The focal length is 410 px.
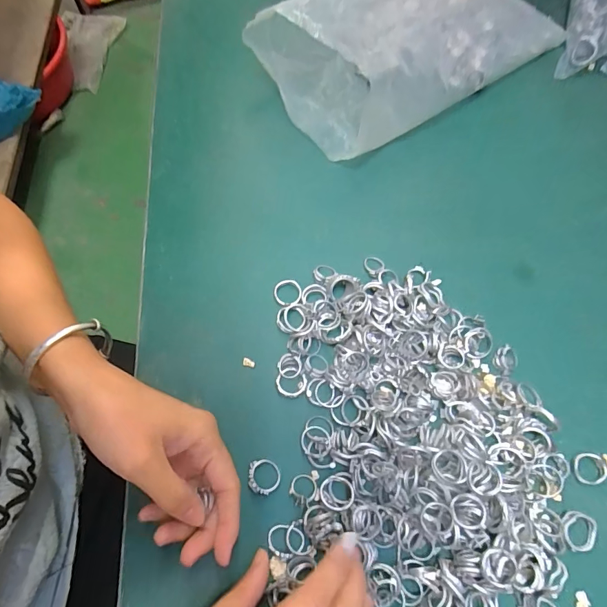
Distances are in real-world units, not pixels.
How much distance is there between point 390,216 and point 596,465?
0.230 metres

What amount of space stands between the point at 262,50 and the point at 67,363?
0.343 m

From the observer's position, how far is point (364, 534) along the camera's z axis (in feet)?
0.839

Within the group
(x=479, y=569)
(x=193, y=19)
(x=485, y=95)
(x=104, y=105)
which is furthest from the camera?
(x=104, y=105)

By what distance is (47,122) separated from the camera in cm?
132.7

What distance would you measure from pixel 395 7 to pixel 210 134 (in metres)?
0.192

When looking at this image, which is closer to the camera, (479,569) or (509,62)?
(479,569)

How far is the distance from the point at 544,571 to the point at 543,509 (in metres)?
0.037

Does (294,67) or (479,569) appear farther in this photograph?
(294,67)

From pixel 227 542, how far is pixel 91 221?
1.273m

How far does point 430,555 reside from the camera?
0.263 m

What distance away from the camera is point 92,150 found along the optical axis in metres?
1.279

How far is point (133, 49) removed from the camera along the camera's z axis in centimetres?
141.2

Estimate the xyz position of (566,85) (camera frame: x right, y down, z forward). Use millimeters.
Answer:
(249, -209, 439)

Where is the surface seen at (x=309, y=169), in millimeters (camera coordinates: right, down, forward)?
(2, -123, 388)

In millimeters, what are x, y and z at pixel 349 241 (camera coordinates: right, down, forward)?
(36, -52, 359)

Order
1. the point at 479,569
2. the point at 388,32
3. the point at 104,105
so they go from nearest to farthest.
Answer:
the point at 479,569
the point at 388,32
the point at 104,105

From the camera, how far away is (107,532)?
1.232ft

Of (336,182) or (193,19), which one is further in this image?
(193,19)

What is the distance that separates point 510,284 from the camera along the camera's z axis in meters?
0.351

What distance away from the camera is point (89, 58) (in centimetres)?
147.3

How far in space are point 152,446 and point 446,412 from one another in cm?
19.9

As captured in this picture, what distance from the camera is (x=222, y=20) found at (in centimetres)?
44.9
